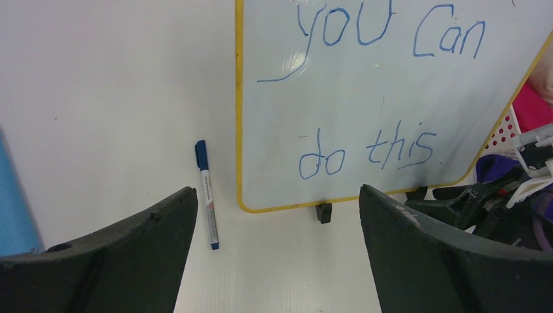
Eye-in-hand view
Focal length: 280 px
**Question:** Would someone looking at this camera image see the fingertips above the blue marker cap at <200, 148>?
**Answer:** No.

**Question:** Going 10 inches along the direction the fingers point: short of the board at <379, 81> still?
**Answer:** No

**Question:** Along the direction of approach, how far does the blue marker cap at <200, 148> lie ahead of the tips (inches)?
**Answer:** 6.6 inches forward.

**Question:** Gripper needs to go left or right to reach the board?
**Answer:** I'd say right.

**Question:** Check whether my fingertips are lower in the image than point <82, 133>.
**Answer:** Yes.

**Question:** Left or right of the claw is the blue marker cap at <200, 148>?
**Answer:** I'm going with left.

